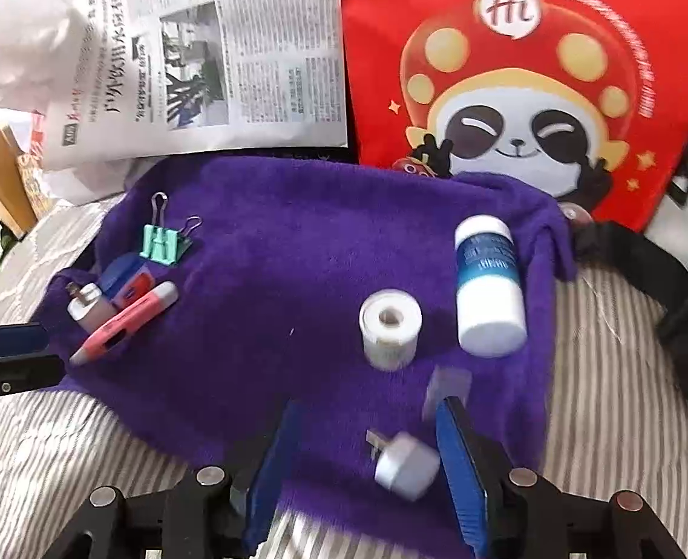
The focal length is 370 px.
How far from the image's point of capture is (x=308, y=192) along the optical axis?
27.4 centimetres

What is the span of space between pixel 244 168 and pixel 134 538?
27.2 centimetres

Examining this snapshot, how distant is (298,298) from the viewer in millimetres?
229

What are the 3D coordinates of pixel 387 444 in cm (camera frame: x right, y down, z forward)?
(2.0, 7.7, 16.2)

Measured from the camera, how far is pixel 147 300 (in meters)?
0.225

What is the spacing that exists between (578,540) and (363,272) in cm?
19.5

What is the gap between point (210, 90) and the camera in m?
0.254

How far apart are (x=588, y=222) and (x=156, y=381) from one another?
0.306m

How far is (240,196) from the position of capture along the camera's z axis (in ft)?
0.962

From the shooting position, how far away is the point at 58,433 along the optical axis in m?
0.190

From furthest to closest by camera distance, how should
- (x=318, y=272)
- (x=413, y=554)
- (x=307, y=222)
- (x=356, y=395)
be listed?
(x=307, y=222), (x=318, y=272), (x=356, y=395), (x=413, y=554)

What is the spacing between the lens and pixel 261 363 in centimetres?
20.3

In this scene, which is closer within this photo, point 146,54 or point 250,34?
point 250,34

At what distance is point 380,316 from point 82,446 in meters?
0.210

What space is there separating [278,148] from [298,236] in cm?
7.9

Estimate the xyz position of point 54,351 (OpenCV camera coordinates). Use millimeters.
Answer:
(-207, 45, 202)

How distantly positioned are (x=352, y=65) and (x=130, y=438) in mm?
272

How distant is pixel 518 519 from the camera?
6.0 cm

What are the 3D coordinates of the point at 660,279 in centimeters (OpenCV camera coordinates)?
(21.5, -0.5, 18.7)

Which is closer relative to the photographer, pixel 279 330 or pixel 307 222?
pixel 279 330

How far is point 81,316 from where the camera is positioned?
211mm

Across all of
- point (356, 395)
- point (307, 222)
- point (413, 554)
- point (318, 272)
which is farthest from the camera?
point (307, 222)

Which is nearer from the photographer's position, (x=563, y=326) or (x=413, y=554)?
(x=413, y=554)
